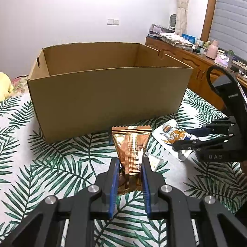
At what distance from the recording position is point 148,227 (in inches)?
5.54

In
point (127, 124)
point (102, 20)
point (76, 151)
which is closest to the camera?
point (76, 151)

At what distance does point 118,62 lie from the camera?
42.6 cm

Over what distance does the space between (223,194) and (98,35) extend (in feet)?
6.886

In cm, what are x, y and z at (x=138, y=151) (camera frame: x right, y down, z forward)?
(1.3, 2.4, 12.1)

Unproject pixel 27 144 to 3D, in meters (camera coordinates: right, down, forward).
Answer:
(-0.178, 0.039, 0.217)

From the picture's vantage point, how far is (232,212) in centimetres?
14.5

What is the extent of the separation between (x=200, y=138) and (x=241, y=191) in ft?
0.478

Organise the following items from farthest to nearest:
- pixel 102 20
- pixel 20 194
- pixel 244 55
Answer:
1. pixel 102 20
2. pixel 244 55
3. pixel 20 194

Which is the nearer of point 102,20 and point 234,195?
point 234,195

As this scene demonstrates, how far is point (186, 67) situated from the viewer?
10.88 inches

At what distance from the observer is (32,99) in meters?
0.164

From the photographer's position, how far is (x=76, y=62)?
0.367 metres

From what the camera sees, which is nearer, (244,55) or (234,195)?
(234,195)

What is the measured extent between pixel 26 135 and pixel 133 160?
0.759 ft

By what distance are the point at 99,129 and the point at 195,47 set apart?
185.8cm

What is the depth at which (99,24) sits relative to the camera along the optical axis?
5.199 feet

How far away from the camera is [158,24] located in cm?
189.2

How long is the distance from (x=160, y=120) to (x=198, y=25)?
2.014 metres

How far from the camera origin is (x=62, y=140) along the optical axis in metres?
0.237

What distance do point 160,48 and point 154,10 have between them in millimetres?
725

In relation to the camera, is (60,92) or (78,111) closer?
(60,92)

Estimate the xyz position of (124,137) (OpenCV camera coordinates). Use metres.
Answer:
(0.001, 0.013, 0.129)
